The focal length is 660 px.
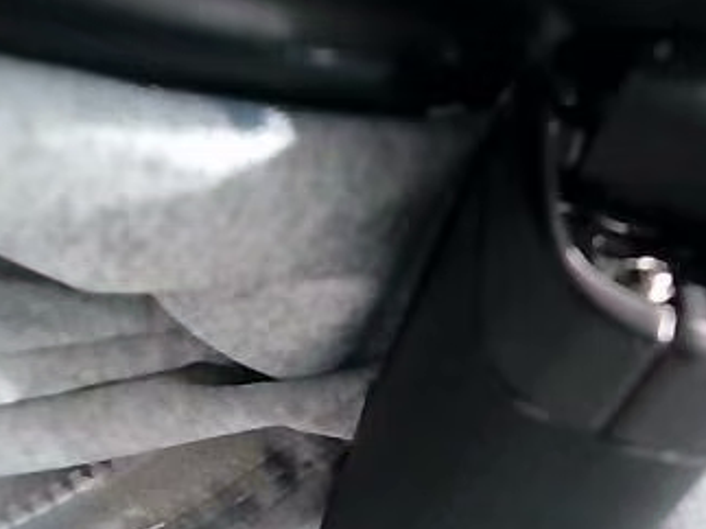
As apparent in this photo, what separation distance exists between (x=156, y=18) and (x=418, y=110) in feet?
0.079

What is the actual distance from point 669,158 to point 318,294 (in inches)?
1.52

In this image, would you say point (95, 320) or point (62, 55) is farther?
point (95, 320)

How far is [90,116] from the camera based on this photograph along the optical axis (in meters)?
0.062

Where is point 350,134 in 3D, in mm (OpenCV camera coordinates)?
(0, -12, 68)

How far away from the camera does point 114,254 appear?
68mm

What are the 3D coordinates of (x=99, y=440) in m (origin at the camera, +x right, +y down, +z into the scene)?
(-0.035, 0.024, 0.089)

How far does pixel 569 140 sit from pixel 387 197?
20mm

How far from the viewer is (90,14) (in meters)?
0.057

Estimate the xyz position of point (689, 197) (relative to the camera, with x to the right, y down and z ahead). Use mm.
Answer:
(29, -5, 58)

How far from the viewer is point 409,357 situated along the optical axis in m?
0.066

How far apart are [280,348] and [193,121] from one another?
0.029m

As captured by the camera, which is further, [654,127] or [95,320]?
[95,320]

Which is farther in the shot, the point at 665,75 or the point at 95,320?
the point at 95,320

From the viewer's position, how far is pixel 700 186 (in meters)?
0.057

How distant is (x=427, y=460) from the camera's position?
0.065 meters

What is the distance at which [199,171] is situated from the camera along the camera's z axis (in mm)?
65

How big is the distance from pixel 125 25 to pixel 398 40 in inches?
0.86

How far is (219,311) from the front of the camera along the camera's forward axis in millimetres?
78

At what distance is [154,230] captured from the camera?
67 mm

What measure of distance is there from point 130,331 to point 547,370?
0.173 ft
